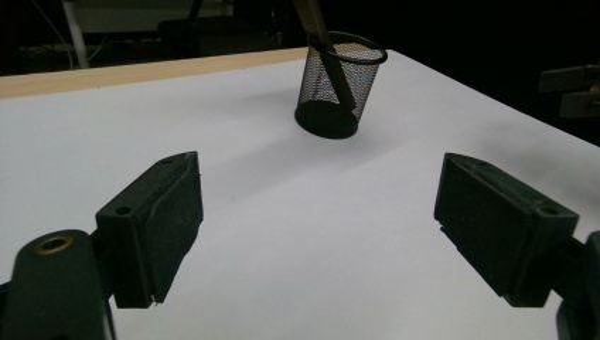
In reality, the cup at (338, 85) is 0.074 metres wide.
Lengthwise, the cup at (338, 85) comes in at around 0.128 metres.
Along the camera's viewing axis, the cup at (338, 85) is 0.327 metres out.
